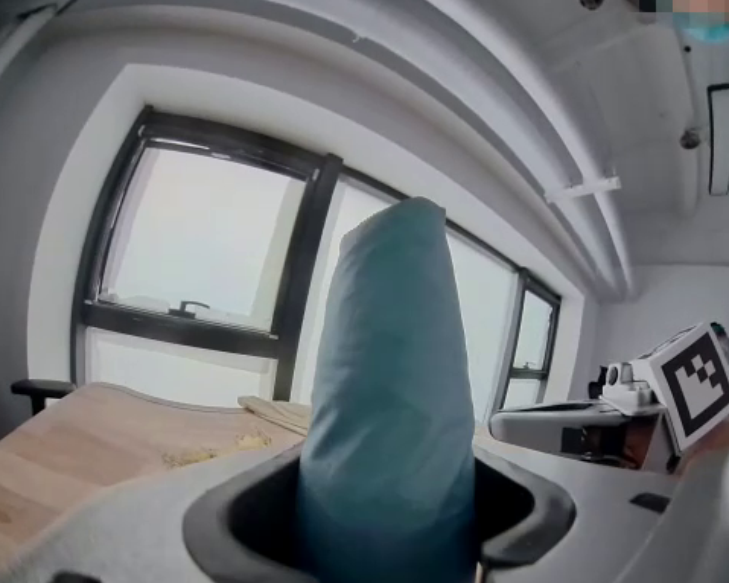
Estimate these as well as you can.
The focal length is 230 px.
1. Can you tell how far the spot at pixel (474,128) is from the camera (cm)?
92.9
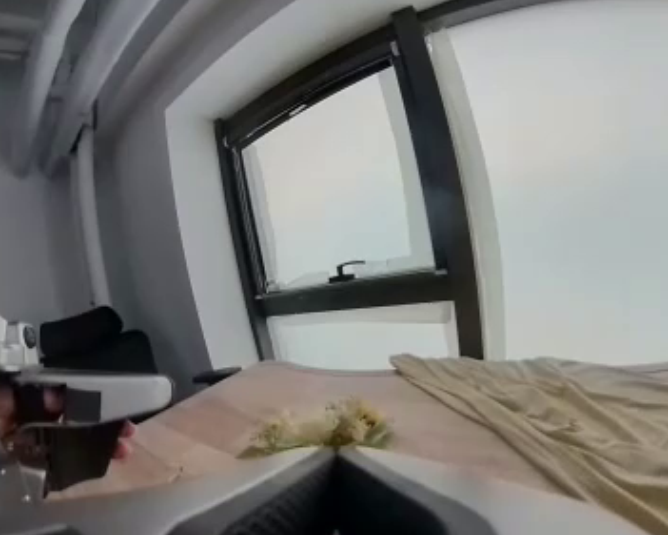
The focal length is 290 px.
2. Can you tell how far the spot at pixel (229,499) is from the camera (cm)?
5.4
